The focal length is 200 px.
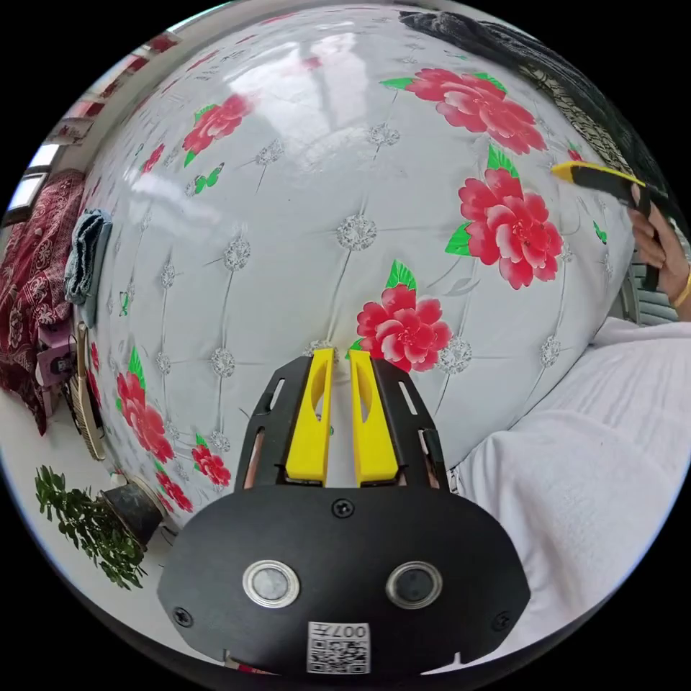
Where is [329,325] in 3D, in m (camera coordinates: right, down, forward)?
(-0.017, -0.023, 0.187)

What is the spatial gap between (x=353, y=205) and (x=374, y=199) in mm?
21

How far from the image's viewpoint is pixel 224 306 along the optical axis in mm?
196

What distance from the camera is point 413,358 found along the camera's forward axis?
0.597 feet

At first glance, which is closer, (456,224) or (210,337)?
(456,224)

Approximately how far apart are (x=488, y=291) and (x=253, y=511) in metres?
0.225

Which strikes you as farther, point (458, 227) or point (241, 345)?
point (241, 345)

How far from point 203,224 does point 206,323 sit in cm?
12.4

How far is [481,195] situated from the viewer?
0.465 ft

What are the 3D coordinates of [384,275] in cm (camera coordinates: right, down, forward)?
(3.3, -6.7, 17.3)

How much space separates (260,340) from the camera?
0.650ft

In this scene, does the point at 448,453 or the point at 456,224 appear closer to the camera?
the point at 456,224

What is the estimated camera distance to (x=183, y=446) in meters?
0.256

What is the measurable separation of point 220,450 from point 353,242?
318 millimetres

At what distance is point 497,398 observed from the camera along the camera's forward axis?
176 millimetres

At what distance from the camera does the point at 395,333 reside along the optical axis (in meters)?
0.181

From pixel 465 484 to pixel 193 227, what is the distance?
1.493ft

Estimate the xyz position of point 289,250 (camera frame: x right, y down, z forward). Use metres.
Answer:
(-0.055, -0.096, 0.177)

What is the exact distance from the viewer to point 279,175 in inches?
6.31

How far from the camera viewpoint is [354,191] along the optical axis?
0.520ft

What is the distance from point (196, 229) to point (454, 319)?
31.1 centimetres
